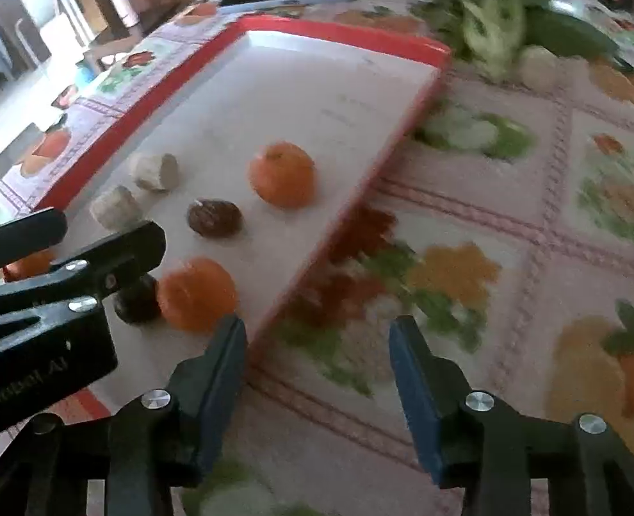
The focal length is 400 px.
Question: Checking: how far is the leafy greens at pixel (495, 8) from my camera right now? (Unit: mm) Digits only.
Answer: 239

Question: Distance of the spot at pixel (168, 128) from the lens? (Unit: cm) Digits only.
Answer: 28.3

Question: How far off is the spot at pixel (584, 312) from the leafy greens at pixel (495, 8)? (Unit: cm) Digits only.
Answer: 23.5

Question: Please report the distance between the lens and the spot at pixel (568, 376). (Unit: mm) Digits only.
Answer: 147

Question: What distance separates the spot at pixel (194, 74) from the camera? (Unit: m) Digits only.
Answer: 0.300

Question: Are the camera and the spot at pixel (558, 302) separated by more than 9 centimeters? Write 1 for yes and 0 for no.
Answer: 1

